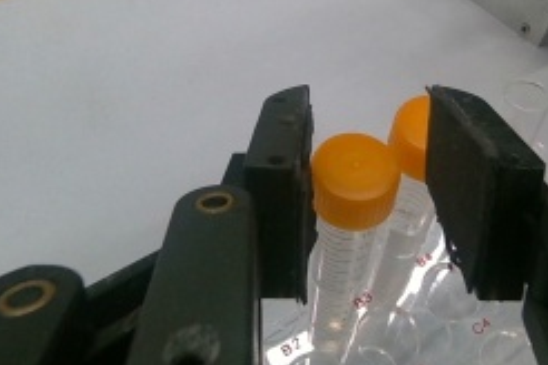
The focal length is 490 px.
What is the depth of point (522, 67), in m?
0.318
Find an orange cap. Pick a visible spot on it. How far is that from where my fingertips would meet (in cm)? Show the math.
Where the fingertips would meet: pixel (361, 152), depth ≈ 11.4 cm
Orange cap: pixel (355, 170), depth ≈ 9.7 cm
Ahead = object depth - fingertip depth = 9.7 - 11.4 = -1.7 cm
Right of the fingertips ≈ -0.3 cm
Down from the fingertips ≈ 0.3 cm
Total distance = sqrt(ahead^2 + right^2 + down^2) = sqrt((-1.7)^2 + (-0.3)^2 + 0.3^2) = 1.8 cm
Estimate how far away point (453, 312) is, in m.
0.199
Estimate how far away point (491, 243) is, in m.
0.076
